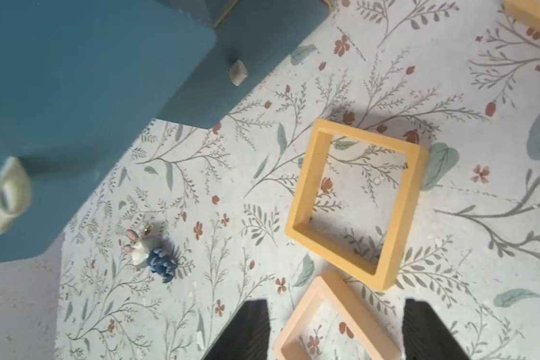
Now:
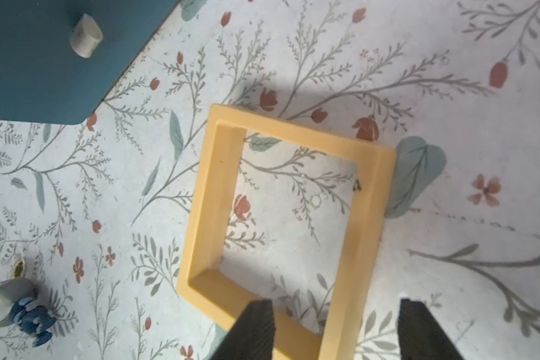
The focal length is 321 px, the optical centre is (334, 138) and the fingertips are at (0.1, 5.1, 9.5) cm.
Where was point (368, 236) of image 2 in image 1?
[409, 201]
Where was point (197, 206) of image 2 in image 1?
[301, 182]
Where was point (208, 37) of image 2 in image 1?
[309, 77]
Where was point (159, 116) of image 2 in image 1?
[270, 125]
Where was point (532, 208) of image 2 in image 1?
[506, 184]
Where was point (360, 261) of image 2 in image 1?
[405, 211]
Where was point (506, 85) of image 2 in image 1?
[494, 115]
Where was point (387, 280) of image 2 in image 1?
[420, 228]
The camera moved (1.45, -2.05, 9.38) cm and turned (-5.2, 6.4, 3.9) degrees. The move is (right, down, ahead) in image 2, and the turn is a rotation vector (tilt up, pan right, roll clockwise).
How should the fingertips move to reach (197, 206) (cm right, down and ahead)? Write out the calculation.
In image 1: (301, 182)
Lens distortion: small
Corrected for the turn = (301, 182) rotated by (5.2, -6.4, -3.9) degrees = (267, 156)
Disparity in x = 267 - 197 = 70 px
Pixels from centre = 267 - 334 = -67 px
Depth = (focal length × move right - pixels from centre × move ahead) / disparity = (321 × 1.45 - (-67) × 9.38) / 70 = (465.45 - (-628.46)) / 70 = 1093.91 / 70 = 15.6 cm
Right of the camera ≈ -6.6 cm
Down from the camera ≈ 3.1 cm
From the fingertips = (right, down, depth) - fingertips = (-6.6, 3.1, 15.6) - (0.1, 5.1, 9.5) = (-6.7, -2.0, 6.1) cm
Would the fingertips close on that exact spot? no
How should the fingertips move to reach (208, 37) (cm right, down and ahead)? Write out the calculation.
In image 1: (309, 77)
Lens distortion: small
Corrected for the turn = (309, 77) rotated by (5.2, -6.4, -3.9) degrees = (266, 48)
Disparity in x = 266 - 208 = 58 px
Pixels from centre = 266 - 334 = -68 px
Depth = (focal length × move right - pixels from centre × move ahead) / disparity = (321 × 1.45 - (-68) × 9.38) / 58 = (465.45 - (-637.84)) / 58 = 1103.29 / 58 = 19.0 cm
Right of the camera ≈ -7.5 cm
Down from the camera ≈ -5.6 cm
From the fingertips = (right, down, depth) - fingertips = (-7.5, -5.6, 19.0) - (0.1, 5.1, 9.5) = (-7.6, -10.7, 9.5) cm
Would the fingertips close on that exact spot? no
